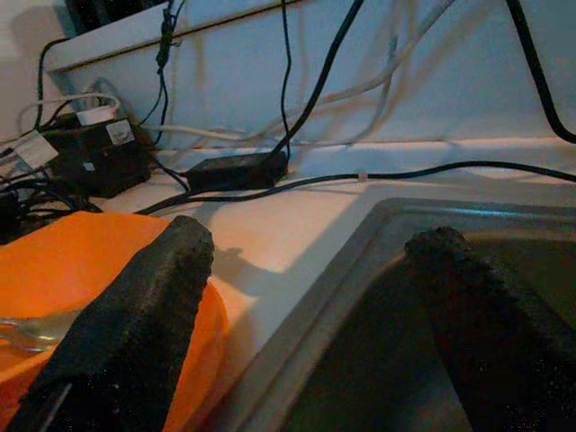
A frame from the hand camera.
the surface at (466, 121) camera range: 34.3 cm.
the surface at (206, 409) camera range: 17.3 cm.
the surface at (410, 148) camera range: 38.0 cm.
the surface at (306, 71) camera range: 39.0 cm.
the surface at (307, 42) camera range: 37.4 cm.
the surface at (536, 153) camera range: 31.5 cm.
